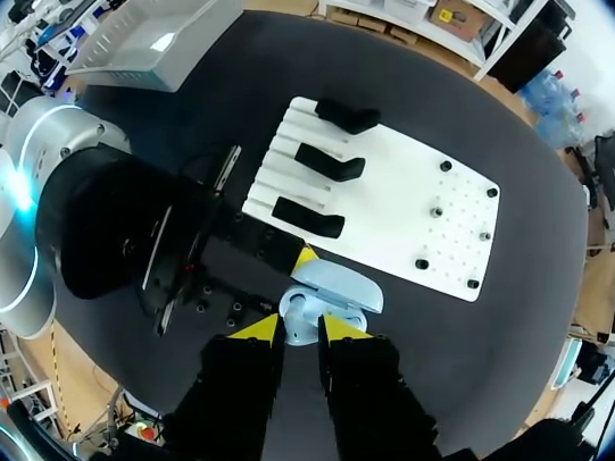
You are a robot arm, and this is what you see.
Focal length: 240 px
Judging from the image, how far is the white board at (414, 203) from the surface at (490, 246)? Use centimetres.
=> 12.6
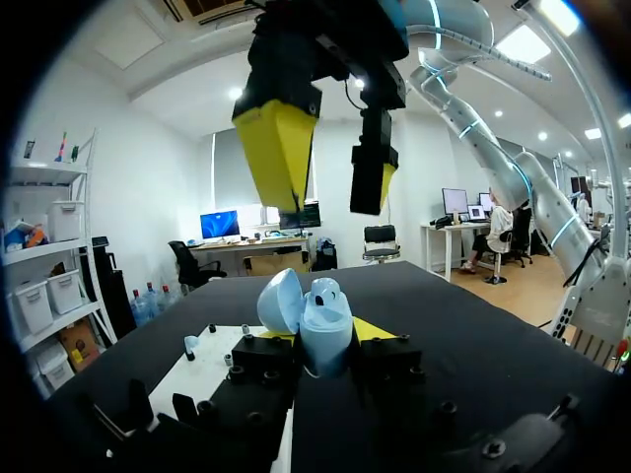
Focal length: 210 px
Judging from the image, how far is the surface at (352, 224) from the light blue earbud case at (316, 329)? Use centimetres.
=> 274.6
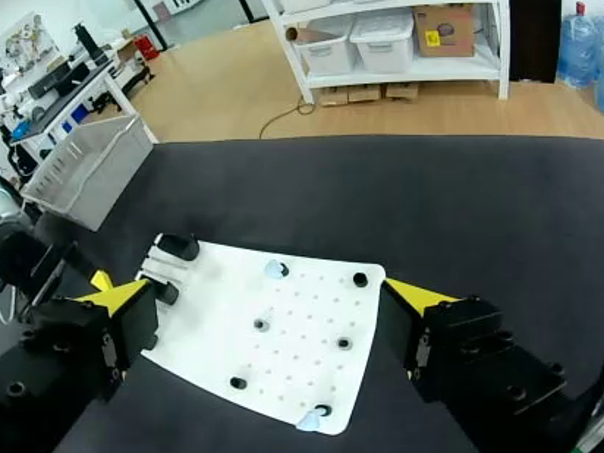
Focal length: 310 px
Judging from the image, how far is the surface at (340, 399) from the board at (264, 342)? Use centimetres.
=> 8.9
